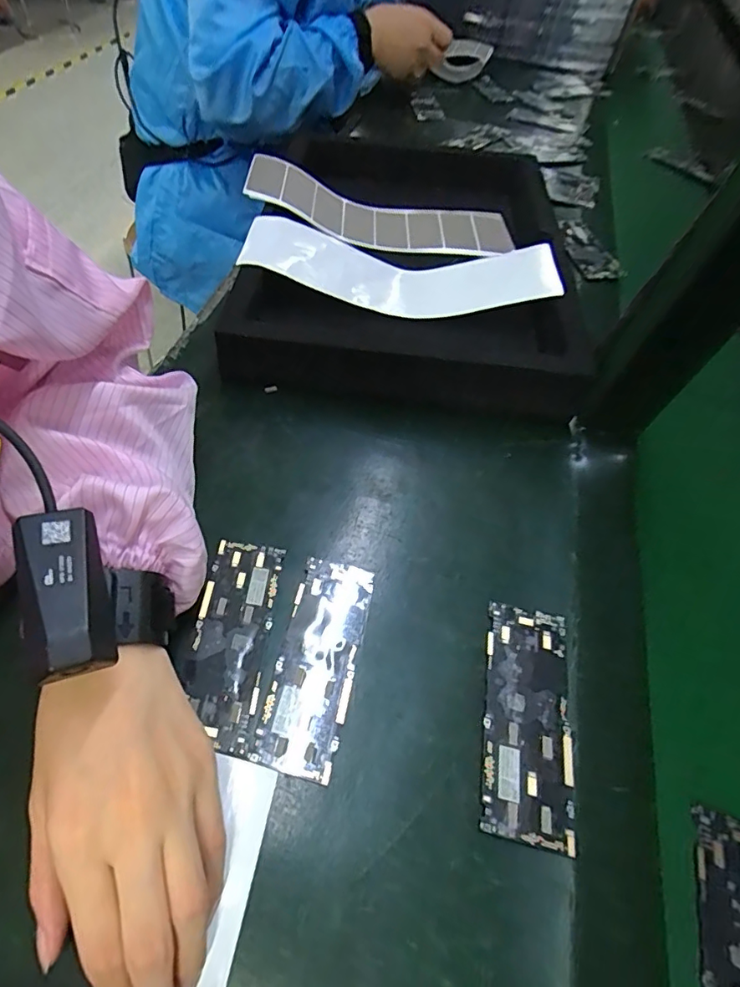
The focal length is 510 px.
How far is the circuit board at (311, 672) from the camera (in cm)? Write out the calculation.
Edge pixels: (343, 563), (286, 776)
Real size ≈ 12.8 cm
Size in pixels = √((343 − 286)² + (776 − 563)²) = 220 px
Distance = focal length × real size ÷ size in pixels = 510 × 12.8 ÷ 220 = 29.7 cm
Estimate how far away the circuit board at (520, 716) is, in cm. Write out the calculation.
Edge pixels: (526, 611), (526, 846)
Real size ≈ 12.9 cm
Size in pixels = 846 − 611 = 235 px
Distance = focal length × real size ÷ size in pixels = 510 × 12.9 ÷ 235 = 28.0 cm
